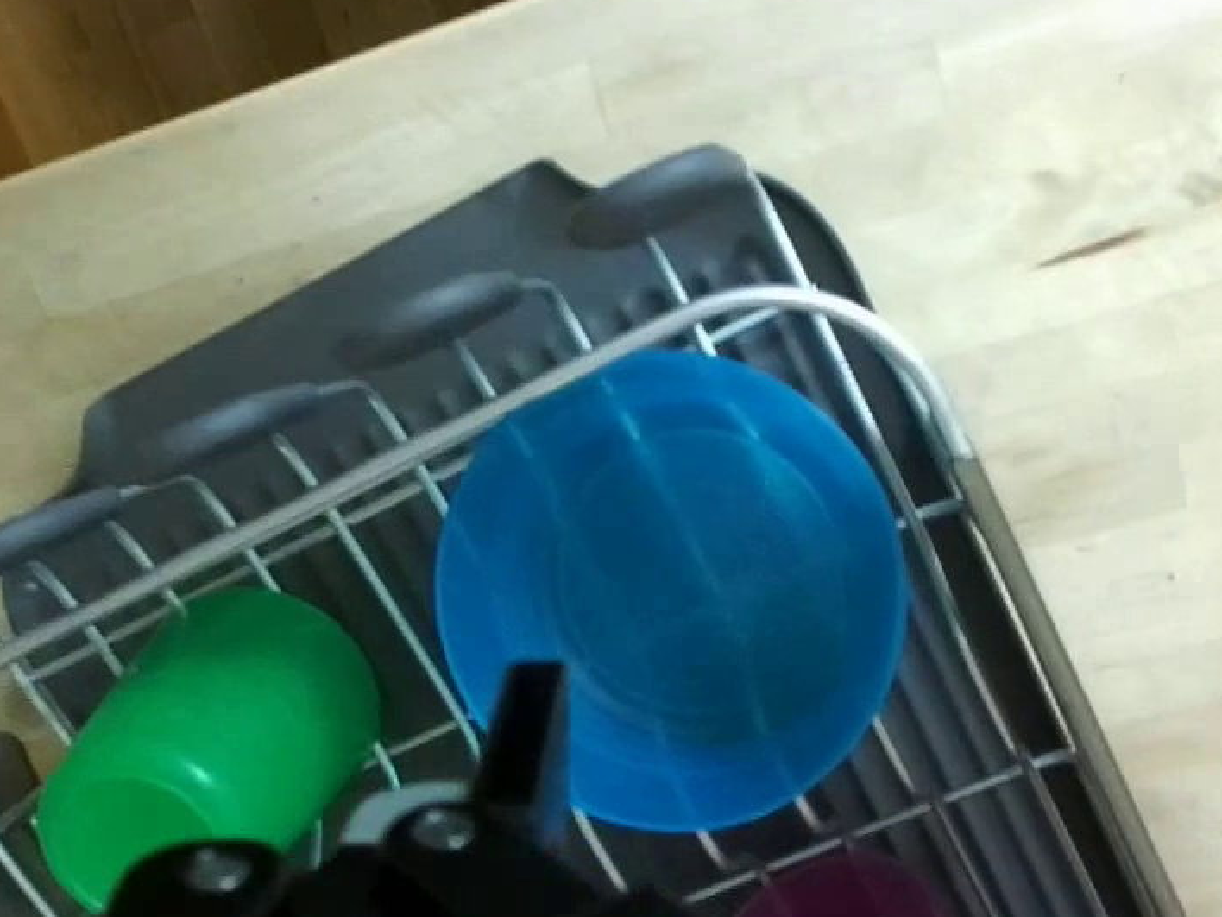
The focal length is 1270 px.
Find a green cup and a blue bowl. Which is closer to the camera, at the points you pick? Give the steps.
Green cup: pixel (220, 746), depth: about 33.1 cm
Blue bowl: pixel (665, 539), depth: about 36.7 cm
Comparison: 33.1 < 36.7
Answer: green cup
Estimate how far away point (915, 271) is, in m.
0.39
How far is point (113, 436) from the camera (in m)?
0.40
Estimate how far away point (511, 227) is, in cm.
36.7
